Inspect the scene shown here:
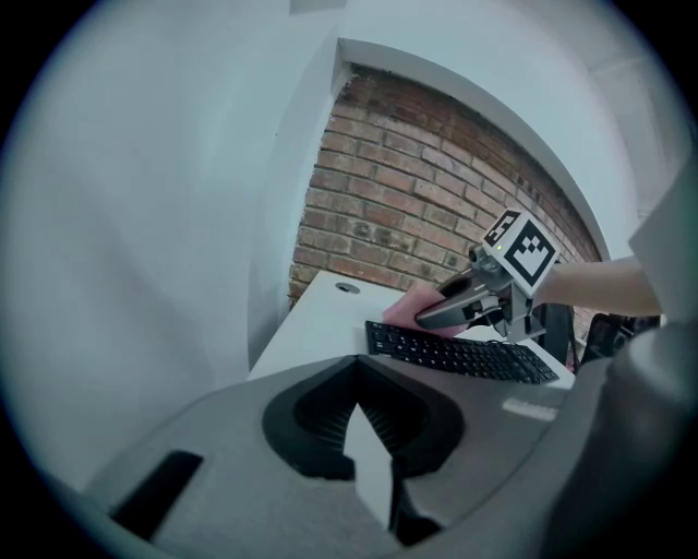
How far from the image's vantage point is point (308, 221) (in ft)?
1.53

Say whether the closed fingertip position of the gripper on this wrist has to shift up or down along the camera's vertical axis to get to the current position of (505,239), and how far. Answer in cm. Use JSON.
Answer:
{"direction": "up", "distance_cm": 9.5}

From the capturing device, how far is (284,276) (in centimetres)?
49.6

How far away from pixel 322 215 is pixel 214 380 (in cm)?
60.4

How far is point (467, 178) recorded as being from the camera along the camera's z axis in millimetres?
433

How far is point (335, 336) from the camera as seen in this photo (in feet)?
0.75

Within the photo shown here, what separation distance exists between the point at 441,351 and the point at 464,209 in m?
0.48

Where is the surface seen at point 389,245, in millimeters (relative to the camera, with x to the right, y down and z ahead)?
(111, -98, 492)

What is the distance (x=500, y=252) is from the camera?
13.9 centimetres

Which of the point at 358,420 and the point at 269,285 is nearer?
the point at 358,420

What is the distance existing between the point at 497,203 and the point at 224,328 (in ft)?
3.01

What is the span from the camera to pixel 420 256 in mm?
503

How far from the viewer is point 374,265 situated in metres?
0.51

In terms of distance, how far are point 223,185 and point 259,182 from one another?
66 millimetres

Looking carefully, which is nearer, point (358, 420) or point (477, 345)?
point (358, 420)

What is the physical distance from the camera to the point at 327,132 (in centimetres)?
39.4

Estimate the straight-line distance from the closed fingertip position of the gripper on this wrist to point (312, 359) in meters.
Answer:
0.10

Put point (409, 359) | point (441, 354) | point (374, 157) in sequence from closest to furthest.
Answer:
1. point (409, 359)
2. point (441, 354)
3. point (374, 157)

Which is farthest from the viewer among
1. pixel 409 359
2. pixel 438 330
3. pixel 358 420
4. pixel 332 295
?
pixel 332 295

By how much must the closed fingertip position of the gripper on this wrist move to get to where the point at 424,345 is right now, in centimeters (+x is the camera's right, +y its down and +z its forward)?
(9.3, 4.4, 10.4)

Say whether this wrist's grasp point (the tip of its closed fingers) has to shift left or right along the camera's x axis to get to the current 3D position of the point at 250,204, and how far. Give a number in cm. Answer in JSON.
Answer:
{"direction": "left", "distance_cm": 20.0}

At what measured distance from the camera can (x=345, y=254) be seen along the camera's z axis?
1.637ft

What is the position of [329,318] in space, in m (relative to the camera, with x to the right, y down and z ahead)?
(-0.040, 0.069, 0.271)

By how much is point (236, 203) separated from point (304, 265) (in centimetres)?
28.5

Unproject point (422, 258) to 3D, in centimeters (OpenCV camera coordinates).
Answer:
(22.2, -6.1, 50.5)

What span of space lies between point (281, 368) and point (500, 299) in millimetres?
254
